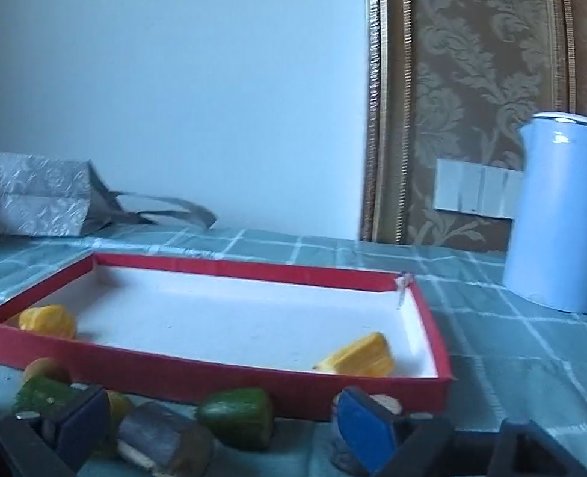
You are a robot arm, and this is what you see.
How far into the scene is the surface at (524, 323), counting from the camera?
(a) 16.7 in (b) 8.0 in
a

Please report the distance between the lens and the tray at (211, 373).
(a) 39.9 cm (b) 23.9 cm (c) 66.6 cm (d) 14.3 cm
b

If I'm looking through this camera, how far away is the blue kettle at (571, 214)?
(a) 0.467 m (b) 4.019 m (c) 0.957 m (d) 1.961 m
a

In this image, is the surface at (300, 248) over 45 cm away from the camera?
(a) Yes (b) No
a

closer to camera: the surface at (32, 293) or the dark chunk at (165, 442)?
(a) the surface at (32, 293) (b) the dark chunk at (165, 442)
b

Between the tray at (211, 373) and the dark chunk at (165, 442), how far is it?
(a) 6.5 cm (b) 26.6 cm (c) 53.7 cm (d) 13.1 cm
a

